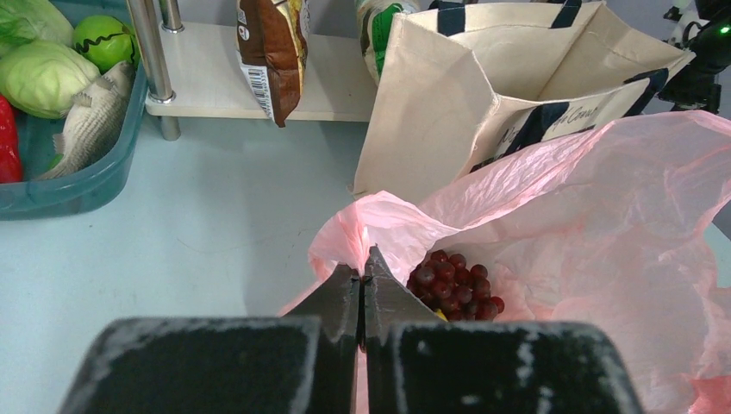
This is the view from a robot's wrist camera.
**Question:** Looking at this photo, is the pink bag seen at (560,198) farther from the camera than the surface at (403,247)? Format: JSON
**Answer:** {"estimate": true}

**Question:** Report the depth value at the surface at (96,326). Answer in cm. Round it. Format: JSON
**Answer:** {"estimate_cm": 36}

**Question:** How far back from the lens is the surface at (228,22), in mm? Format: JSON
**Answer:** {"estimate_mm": 616}

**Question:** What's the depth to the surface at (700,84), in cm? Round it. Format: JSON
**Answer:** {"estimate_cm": 52}

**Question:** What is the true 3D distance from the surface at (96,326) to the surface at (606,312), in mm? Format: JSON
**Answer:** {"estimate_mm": 470}

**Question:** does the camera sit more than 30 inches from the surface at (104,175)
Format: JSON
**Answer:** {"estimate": false}

